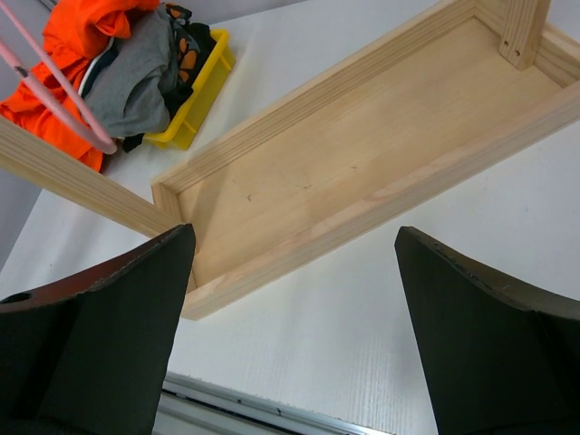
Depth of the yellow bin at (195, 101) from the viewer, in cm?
Around 59.6 centimetres.
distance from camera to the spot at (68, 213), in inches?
I'd say 27.2 inches.
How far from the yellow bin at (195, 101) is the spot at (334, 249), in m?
It comes to 0.374 metres.
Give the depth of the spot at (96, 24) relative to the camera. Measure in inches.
The depth is 19.7 inches.
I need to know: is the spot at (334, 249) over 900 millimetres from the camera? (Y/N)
N.
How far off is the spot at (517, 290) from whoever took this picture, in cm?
Roughly 8.8 centimetres.
